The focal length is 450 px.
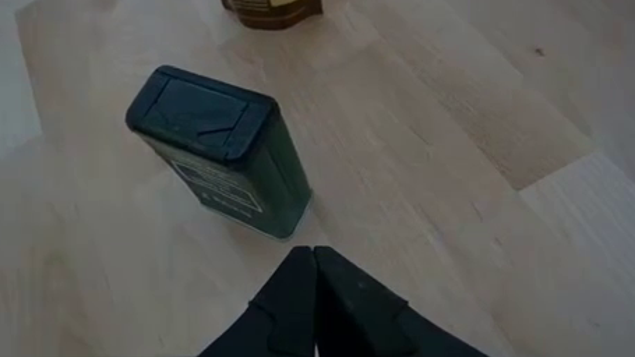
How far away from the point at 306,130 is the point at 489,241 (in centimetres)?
10.8

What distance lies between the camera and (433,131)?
0.788 ft

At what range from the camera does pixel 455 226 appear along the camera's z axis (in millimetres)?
217

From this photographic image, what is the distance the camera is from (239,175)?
163 mm

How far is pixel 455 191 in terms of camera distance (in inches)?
8.82

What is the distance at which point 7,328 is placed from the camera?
8.90 inches

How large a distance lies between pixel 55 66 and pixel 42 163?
0.082 metres

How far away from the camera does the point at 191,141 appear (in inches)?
6.35

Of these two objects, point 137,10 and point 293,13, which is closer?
point 293,13

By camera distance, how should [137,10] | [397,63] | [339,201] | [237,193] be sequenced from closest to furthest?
[237,193] < [339,201] < [397,63] < [137,10]

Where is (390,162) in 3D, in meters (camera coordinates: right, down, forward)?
(0.036, -0.008, 0.236)

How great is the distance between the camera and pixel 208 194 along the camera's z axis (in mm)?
212

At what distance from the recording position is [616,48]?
0.805 feet

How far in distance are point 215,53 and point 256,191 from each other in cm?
14.6

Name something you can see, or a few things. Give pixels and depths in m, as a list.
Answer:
- green tin [218, 149]: 0.159 m

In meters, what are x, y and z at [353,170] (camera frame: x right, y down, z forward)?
(0.018, -0.004, 0.237)

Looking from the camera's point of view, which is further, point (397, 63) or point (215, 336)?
point (397, 63)

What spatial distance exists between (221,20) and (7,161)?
6.67 inches
